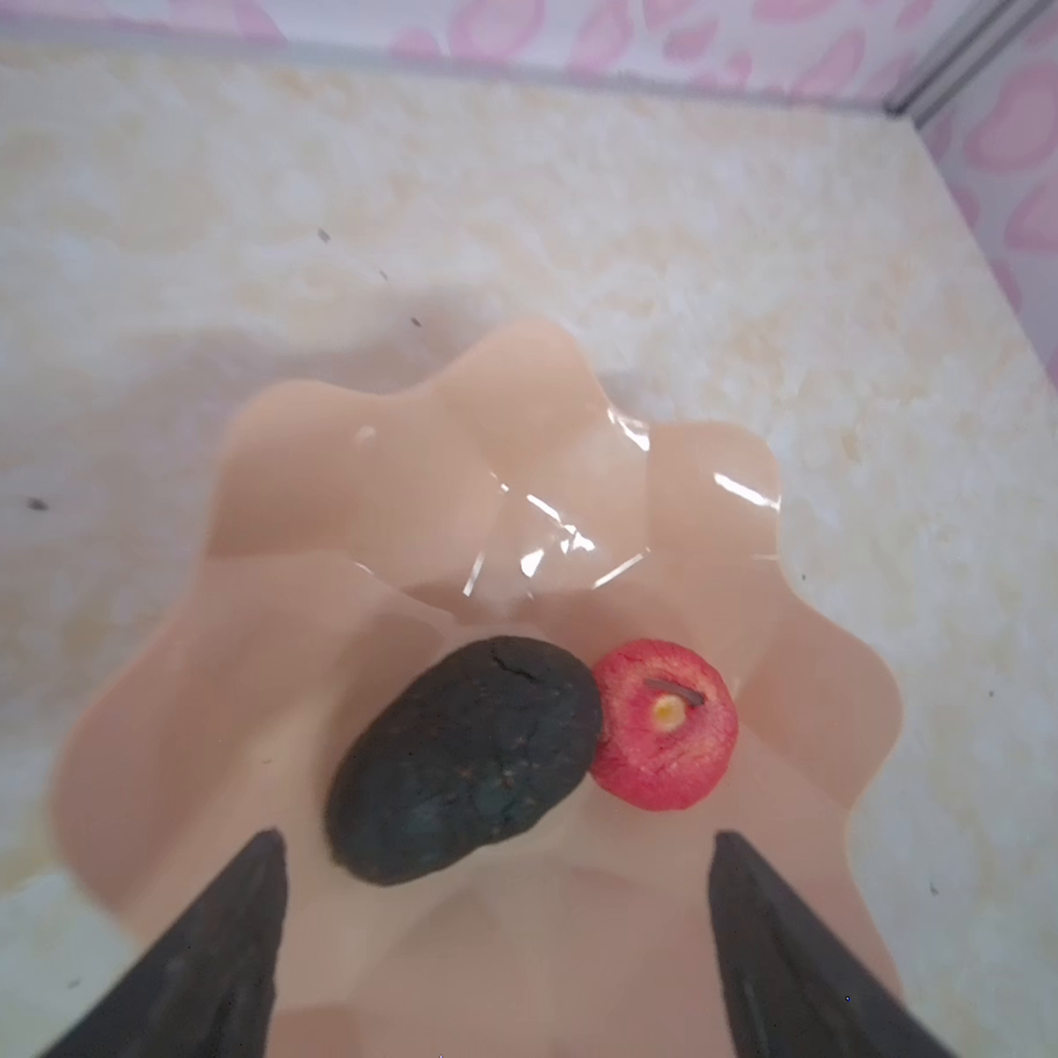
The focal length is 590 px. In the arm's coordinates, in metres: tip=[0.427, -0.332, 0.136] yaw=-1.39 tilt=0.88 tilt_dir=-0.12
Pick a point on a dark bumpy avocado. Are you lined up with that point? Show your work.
Dark bumpy avocado: at (476, 751)
Going straight down, the gripper lands at: (396, 827)
Error right in the picture ≈ 0.020 m
Error up in the picture ≈ 0.018 m
Picture right, in the arm's axes = (cos(yaw), sin(yaw)) = (cos(-1.39), sin(-1.39)) = (0.180, -0.984)
Picture up, in the arm's axes = (-sin(yaw), cos(yaw)) = (0.984, 0.180)
Move = error right × picture right + error up × picture up = 0.020 × (0.180, -0.984) + 0.018 × (0.984, 0.180) = (0.021, -0.016) m
Target = tip + move = (0.427, -0.332) + (0.021, -0.016) = (0.448, -0.348) m
Distance to move = √(0.021² + (-0.016)²) = 0.026 m
Lined up (within 0.02 m)? 0.026 ≥ 0.02, so no
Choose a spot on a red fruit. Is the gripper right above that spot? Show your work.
Red fruit: at (670, 714)
Going straight down, the gripper lands at: (396, 827)
Error right in the picture ≈ 0.084 m
Error up in the picture ≈ 0.028 m
Picture right, in the arm's axes = (cos(yaw), sin(yaw)) = (cos(-1.39), sin(-1.39)) = (0.180, -0.984)
Picture up, in the arm's axes = (-sin(yaw), cos(yaw)) = (0.984, 0.180)
Move = error right × picture right + error up × picture up = 0.084 × (0.180, -0.984) + 0.028 × (0.984, 0.180) = (0.043, -0.078) m
Target = tip + move = (0.427, -0.332) + (0.043, -0.078) = (0.470, -0.410) m
Distance to move = √(0.043² + (-0.078)²) = 0.089 m
Lined up (within 0.02 m)? 0.089 ≥ 0.02, so no
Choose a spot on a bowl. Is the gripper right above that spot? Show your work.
Bowl: at (435, 516)
Going straight down, the gripper lands at: (396, 827)
Error right in the picture ≈ 0.014 m
Error up in the picture ≈ 0.096 m
Picture right, in the arm's axes = (cos(yaw), sin(yaw)) = (cos(-1.39), sin(-1.39)) = (0.180, -0.984)
Picture up, in the arm's axes = (-sin(yaw), cos(yaw)) = (0.984, 0.180)
Move = error right × picture right + error up × picture up = 0.014 × (0.180, -0.984) + 0.096 × (0.984, 0.180) = (0.097, 0.004) m
Target = tip + move = (0.427, -0.332) + (0.097, 0.004) = (0.524, -0.328) m
Distance to move = √(0.097² + 0.004²) = 0.097 m
Lined up (within 0.02 m)? 0.097 ≥ 0.02, so no
